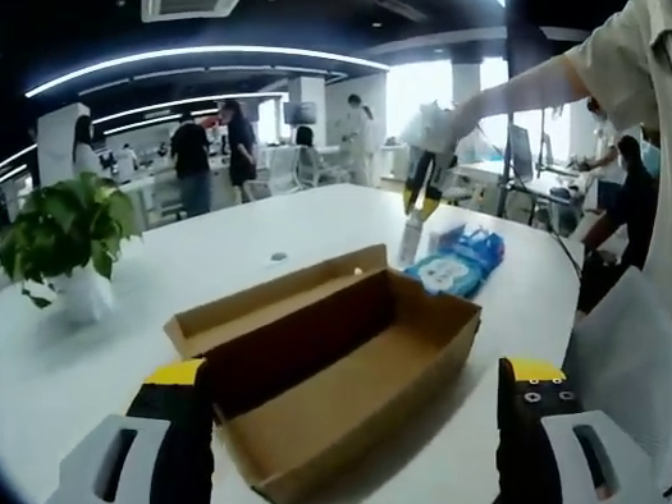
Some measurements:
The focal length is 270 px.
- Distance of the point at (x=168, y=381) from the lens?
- 0.08 metres
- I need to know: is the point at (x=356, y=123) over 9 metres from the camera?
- no
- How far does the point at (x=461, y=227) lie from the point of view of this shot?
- 0.60 metres
